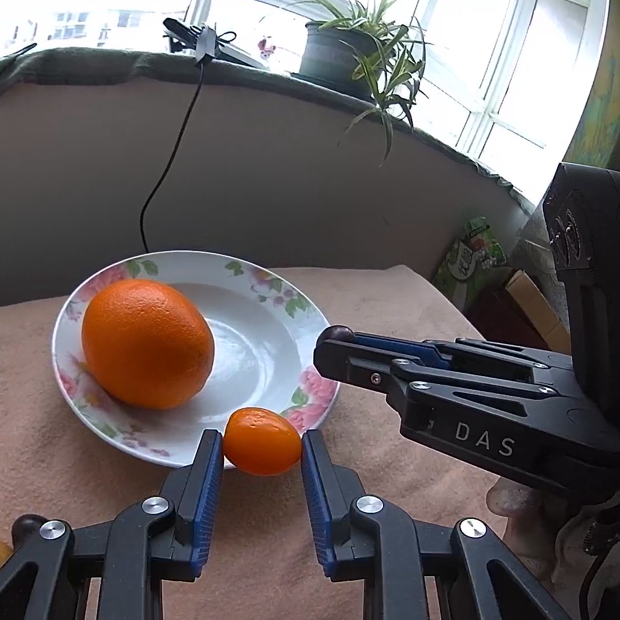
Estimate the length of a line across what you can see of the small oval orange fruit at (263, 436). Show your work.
True span ≈ 2.3 cm
Opposite edges: (256, 474), (269, 410)
Span in the image = √((269 - 256)² + (474 - 410)²) = 65 px
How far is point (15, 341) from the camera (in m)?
0.194
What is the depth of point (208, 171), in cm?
36.0
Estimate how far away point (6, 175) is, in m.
0.242
